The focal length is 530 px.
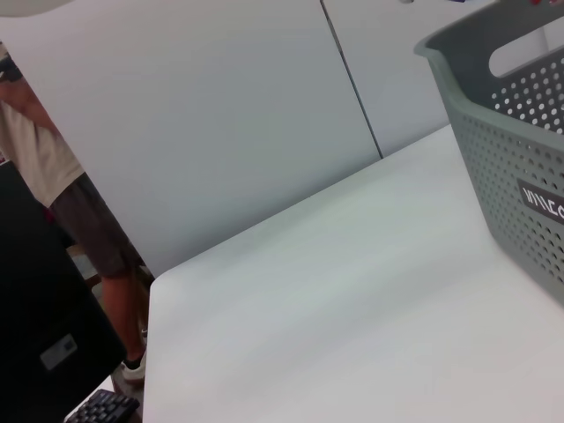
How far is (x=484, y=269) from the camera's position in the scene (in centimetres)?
47.2

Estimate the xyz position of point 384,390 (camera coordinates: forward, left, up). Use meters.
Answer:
(0.400, -0.072, -0.131)

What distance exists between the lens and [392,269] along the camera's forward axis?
0.53 m

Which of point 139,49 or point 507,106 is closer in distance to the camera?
point 507,106

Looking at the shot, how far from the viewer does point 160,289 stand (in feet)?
2.37

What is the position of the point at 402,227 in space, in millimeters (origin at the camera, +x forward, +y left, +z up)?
(593, -127, -14)

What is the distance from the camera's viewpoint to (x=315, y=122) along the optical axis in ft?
2.53

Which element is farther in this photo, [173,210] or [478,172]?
[173,210]

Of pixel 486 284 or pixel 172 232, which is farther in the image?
pixel 172 232

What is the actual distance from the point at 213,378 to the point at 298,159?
37.9 centimetres

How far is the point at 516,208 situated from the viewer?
15.14 inches

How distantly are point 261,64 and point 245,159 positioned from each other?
0.439ft

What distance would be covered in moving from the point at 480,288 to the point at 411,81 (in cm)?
40.7

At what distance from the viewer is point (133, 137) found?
0.73m

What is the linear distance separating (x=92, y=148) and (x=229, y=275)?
26.3cm

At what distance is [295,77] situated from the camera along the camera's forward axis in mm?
739

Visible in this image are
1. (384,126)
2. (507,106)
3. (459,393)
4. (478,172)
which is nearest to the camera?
(459,393)

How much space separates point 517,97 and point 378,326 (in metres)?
0.24

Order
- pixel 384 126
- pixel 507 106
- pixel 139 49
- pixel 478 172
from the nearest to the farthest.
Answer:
1. pixel 478 172
2. pixel 507 106
3. pixel 139 49
4. pixel 384 126

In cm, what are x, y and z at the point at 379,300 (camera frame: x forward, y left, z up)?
(49.6, -8.5, -8.0)

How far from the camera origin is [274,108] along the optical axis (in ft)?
2.47

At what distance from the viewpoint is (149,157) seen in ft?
2.46

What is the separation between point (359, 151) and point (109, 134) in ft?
1.17
